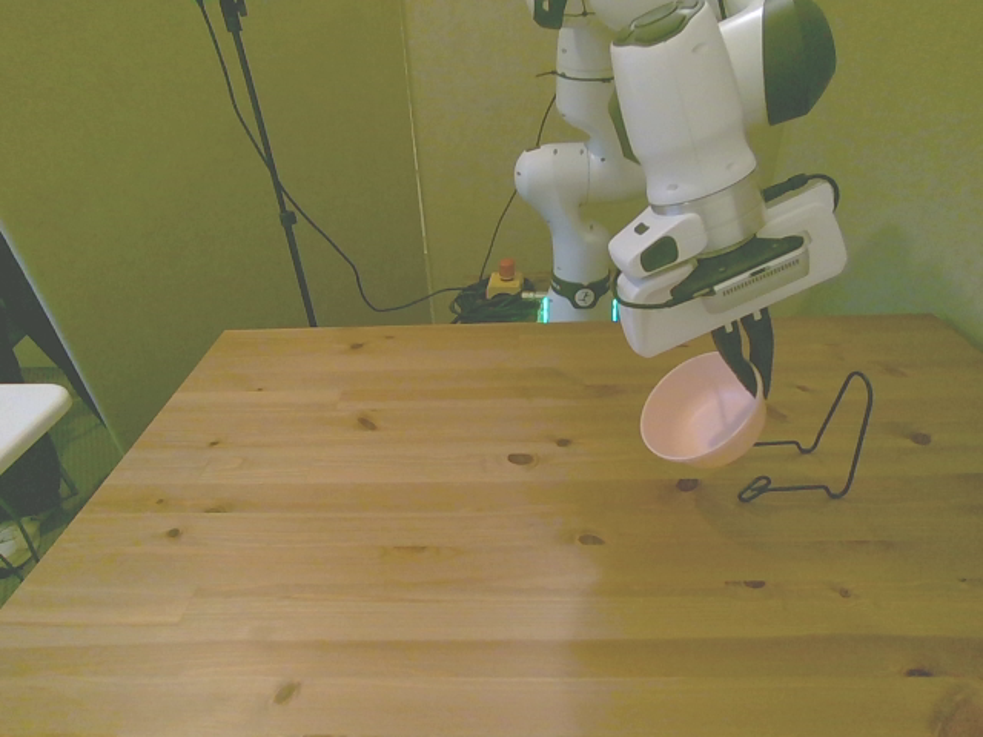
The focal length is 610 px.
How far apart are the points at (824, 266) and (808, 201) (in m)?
0.060
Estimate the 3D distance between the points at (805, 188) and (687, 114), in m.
0.144
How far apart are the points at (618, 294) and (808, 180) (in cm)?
17.8
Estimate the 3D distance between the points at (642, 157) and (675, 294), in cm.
11.8
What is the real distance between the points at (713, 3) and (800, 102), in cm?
18.0
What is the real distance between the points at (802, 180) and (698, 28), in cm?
16.1
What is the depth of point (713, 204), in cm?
46.4
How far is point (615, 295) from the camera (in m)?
0.546
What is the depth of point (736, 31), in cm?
49.1
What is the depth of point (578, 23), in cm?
83.0
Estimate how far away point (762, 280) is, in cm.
52.1
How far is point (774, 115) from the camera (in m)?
0.511
